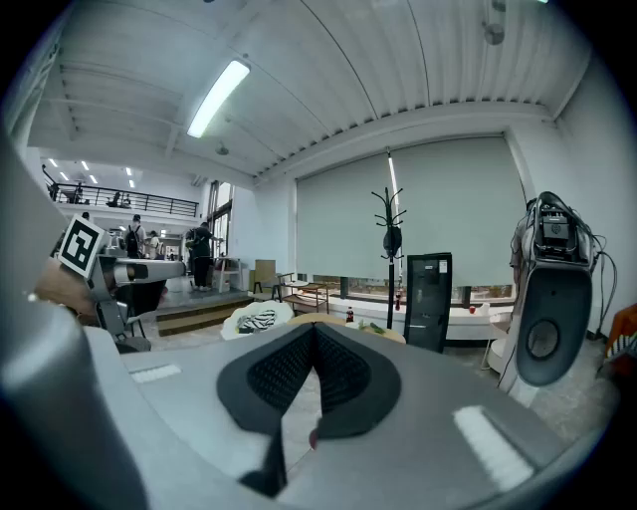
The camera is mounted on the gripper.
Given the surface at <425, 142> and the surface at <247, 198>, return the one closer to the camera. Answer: the surface at <425, 142>
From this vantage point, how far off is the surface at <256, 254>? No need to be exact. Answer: 3.0 m
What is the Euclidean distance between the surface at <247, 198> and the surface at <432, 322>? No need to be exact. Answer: 4.0 m
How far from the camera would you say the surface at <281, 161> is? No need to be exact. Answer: 2.6 m
